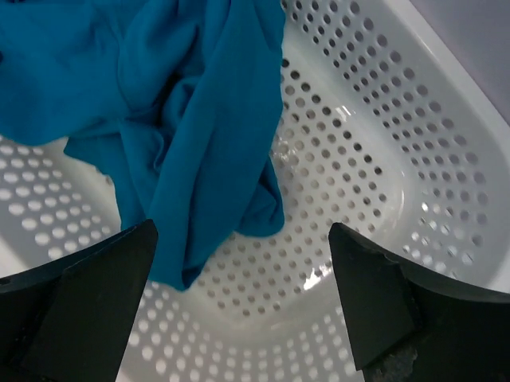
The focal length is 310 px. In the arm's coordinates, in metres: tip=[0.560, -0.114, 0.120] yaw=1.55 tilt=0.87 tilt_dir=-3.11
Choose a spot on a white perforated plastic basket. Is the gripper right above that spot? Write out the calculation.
White perforated plastic basket: at (392, 146)
Going straight down, the gripper lands at: (252, 216)
Offset right in the image ≈ 0.098 m
Offset up in the image ≈ 0.051 m
Image right, in the arm's axes = (cos(yaw), sin(yaw)) = (cos(1.55), sin(1.55)) = (0.021, 1.000)
Image up, in the arm's axes = (-sin(yaw), cos(yaw)) = (-1.000, 0.021)
Move = offset right × image right + offset up × image up = 0.098 × (0.021, 1.000) + 0.051 × (-1.000, 0.021) = (-0.049, 0.099) m
New position = tip + move = (0.560, -0.114) + (-0.049, 0.099) = (0.511, -0.015) m
Length of the move = √((-0.049)² + 0.099²) = 0.110 m
Lined up (within 0.02 m)? 0.110 ≥ 0.02, so no
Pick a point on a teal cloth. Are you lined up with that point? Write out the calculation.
Teal cloth: at (160, 89)
Going straight down, the gripper lands at: (252, 216)
Offset right in the image ≈ -0.053 m
Offset up in the image ≈ 0.078 m
Image right, in the arm's axes = (cos(yaw), sin(yaw)) = (cos(1.55), sin(1.55)) = (0.021, 1.000)
Image up, in the arm's axes = (-sin(yaw), cos(yaw)) = (-1.000, 0.021)
Move = offset right × image right + offset up × image up = -0.053 × (0.021, 1.000) + 0.078 × (-1.000, 0.021) = (-0.079, -0.051) m
New position = tip + move = (0.560, -0.114) + (-0.079, -0.051) = (0.481, -0.165) m
Length of the move = √((-0.079)² + (-0.051)²) = 0.094 m
Lined up (within 0.02 m)? 0.094 ≥ 0.02, so no
